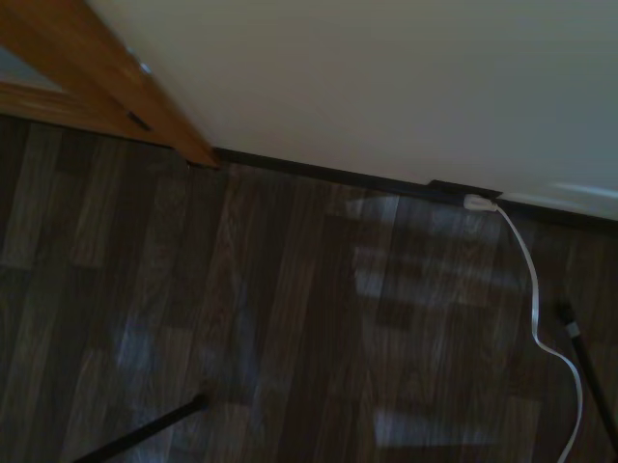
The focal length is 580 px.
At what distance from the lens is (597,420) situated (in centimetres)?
124.3

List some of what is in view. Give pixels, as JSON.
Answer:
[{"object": "white plug", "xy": [480, 203]}, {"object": "black socket", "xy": [463, 188]}, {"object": "dark baseboard", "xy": [319, 172]}, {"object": "dark wooden floor", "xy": [270, 328]}]
